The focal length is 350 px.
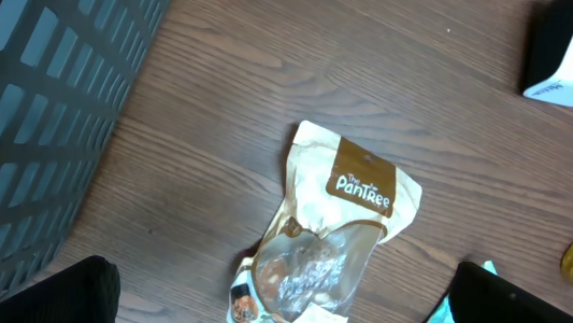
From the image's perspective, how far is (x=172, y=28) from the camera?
363mm

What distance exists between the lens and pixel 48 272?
0.34 meters

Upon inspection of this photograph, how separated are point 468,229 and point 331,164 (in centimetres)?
19.3

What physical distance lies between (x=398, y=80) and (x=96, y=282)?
0.38 meters

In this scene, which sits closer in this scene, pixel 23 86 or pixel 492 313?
pixel 492 313

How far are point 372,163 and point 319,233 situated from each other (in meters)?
0.09

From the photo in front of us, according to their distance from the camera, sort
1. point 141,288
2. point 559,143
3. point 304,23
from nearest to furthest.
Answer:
point 141,288 → point 304,23 → point 559,143

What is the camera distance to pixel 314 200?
1.123ft

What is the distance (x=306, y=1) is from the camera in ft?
1.26

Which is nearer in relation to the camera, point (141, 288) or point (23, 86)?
point (23, 86)

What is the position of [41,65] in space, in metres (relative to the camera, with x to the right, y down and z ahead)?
(-0.120, -0.047, 0.167)

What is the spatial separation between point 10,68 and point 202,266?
26.5 cm

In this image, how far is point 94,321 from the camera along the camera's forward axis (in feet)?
0.29

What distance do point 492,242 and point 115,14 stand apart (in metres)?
0.44

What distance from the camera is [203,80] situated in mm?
366

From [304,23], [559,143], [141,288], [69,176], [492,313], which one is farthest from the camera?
[559,143]

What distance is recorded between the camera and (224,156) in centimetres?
36.8

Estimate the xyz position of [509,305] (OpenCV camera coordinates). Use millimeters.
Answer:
(47, 30, 74)

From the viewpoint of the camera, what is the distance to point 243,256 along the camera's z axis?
1.207 feet

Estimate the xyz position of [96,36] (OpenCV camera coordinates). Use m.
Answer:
(-0.118, -0.078, 0.212)

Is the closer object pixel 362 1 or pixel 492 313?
pixel 492 313

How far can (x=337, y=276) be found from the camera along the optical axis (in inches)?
13.06

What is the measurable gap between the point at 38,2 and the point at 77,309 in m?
0.14
